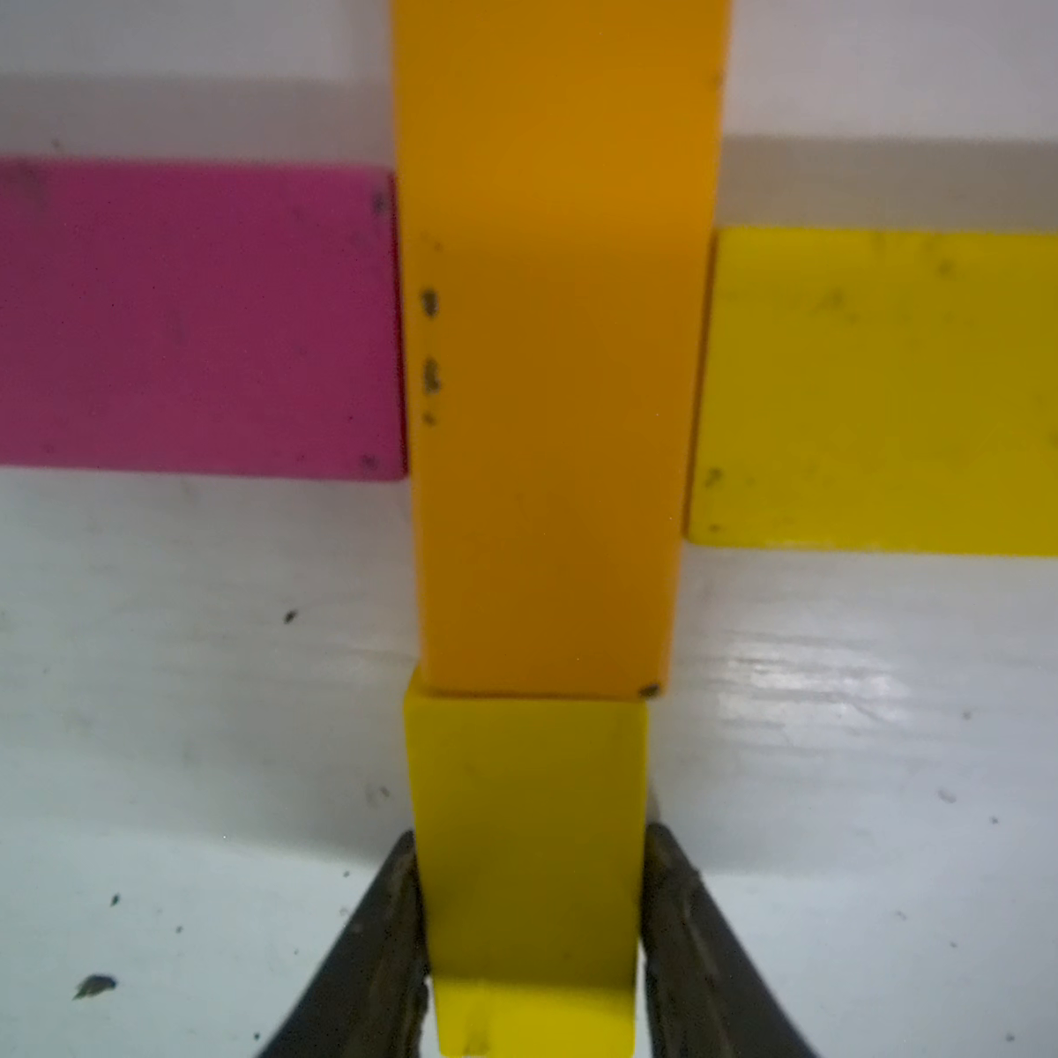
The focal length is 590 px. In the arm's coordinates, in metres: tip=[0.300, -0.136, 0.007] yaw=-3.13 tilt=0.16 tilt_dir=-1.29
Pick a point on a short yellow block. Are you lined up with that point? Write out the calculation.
Short yellow block: at (531, 826)
Going straight down, the gripper lands at: (538, 857)
Gap right in the picture: about 0.000 m
Gap up in the picture: about 0.018 m
Picture right, in the arm's axes = (cos(yaw), sin(yaw)) = (cos(-3.13), sin(-3.13)) = (-1.000, -0.012)
Picture up, in the arm's axes = (-sin(yaw), cos(yaw)) = (0.012, -1.000)
Move = gap right * picture right + gap up * picture up = 0.000 * (-1.000, -0.012) + 0.018 * (0.012, -1.000) = (0.000, -0.018) m
Target = tip + move = (0.300, -0.136) + (0.000, -0.018) = (0.300, -0.154) m
Distance to move = sqrt(0.000^2 + (-0.018)^2) = 0.018 m
Lined up (within 0.02 m)? 0.018 < 0.02, so yes
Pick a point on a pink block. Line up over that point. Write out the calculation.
Pink block: at (102, 316)
Going straight down, the gripper lands at: (538, 857)
Gap right in the picture: about -0.042 m
Gap up in the picture: about 0.077 m
Picture right, in the arm's axes = (cos(yaw), sin(yaw)) = (cos(-3.13), sin(-3.13)) = (-1.000, -0.012)
Picture up, in the arm's axes = (-sin(yaw), cos(yaw)) = (0.012, -1.000)
Move = gap right * picture right + gap up * picture up = -0.042 * (-1.000, -0.012) + 0.077 * (0.012, -1.000) = (0.043, -0.076) m
Target = tip + move = (0.300, -0.136) + (0.043, -0.076) = (0.343, -0.212) m
Distance to move = sqrt(0.043^2 + (-0.076)^2) = 0.087 m
Lined up to begin with (within 0.02 m)? 0.087 >= 0.02, so no
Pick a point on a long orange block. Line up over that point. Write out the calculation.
Long orange block: at (554, 367)
Going straight down, the gripper lands at: (538, 857)
Gap right in the picture: about 0.003 m
Gap up in the picture: about 0.072 m
Picture right, in the arm's axes = (cos(yaw), sin(yaw)) = (cos(-3.13), sin(-3.13)) = (-1.000, -0.012)
Picture up, in the arm's axes = (-sin(yaw), cos(yaw)) = (0.012, -1.000)
Move = gap right * picture right + gap up * picture up = 0.003 * (-1.000, -0.012) + 0.072 * (0.012, -1.000) = (-0.002, -0.072) m
Target = tip + move = (0.300, -0.136) + (-0.002, -0.072) = (0.298, -0.208) m
Distance to move = sqrt((-0.002)^2 + (-0.072)^2) = 0.072 m
Lined up to begin with (within 0.02 m)? 0.072 >= 0.02, so no
